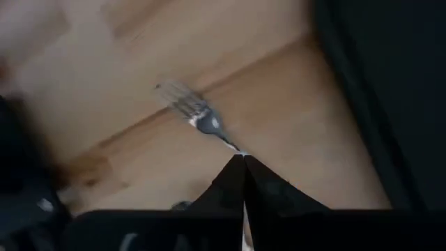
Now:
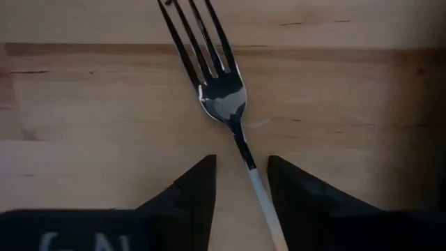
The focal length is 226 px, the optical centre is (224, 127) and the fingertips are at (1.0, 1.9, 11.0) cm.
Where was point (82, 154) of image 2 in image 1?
[153, 184]
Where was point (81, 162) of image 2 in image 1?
[154, 189]
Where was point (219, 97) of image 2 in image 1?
[203, 121]
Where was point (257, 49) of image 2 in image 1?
[211, 86]
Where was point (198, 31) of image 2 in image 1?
[177, 92]
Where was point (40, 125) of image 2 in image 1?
[129, 177]
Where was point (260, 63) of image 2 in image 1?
[217, 92]
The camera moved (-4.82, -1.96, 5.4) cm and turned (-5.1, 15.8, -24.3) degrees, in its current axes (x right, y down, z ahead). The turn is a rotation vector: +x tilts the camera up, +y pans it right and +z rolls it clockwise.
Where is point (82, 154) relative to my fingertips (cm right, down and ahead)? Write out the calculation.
Match in image 1: (153, 184)
Lens distortion: small
Corrected for the turn = (153, 184) rotated by (5.1, -15.8, 24.3) degrees = (63, 117)
Disparity in y = 117 − 154 = -37 px
Pixels from centre = 117 − 127 = -10 px
Depth = (focal length × move down − pixels from centre × move ahead) ÷ disparity = (226 × (-1.96) − (-10) × 5.4) ÷ (-37) = (-442.96 − (-54)) ÷ (-37) = -388.96 ÷ (-37) = 10.5 cm
Right of the camera = (x − centre x) × depth ÷ focal length = (82 − 224) × 10.5 ÷ 226 = -6.6 cm
Down from the camera = (y − centre y) × depth ÷ focal length = (154 − 127) × 10.5 ÷ 226 = 1.3 cm
From the fingertips = (right, down, depth) − fingertips = (-6.6, 1.3, 10.5) − (1.0, 1.9, 11.0) = (-7.6, -0.6, -0.5) cm
Would closing now pinch that exact spot? no
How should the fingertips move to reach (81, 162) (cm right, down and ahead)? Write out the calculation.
Match in image 1: (154, 189)
Lens distortion: small
Corrected for the turn = (154, 189) rotated by (5.1, -15.8, 24.3) degrees = (62, 123)
Disparity in y = 123 − 162 = -39 px
Pixels from centre = 123 − 127 = -4 px
Depth = (focal length × move down − pixels from centre × move ahead) ÷ disparity = (226 × (-1.96) − (-4) × 5.4) ÷ (-39) = (-442.96 − (-21.6)) ÷ (-39) = -421.36 ÷ (-39) = 10.8 cm
Right of the camera = (x − centre x) × depth ÷ focal length = (81 − 224) × 10.8 ÷ 226 = -6.8 cm
Down from the camera = (y − centre y) × depth ÷ focal length = (162 − 127) × 10.8 ÷ 226 = 1.7 cm
From the fingertips = (right, down, depth) − fingertips = (-6.8, 1.7, 10.8) − (1.0, 1.9, 11.0) = (-7.8, -0.2, -0.2) cm
Would closing now pinch that exact spot? no
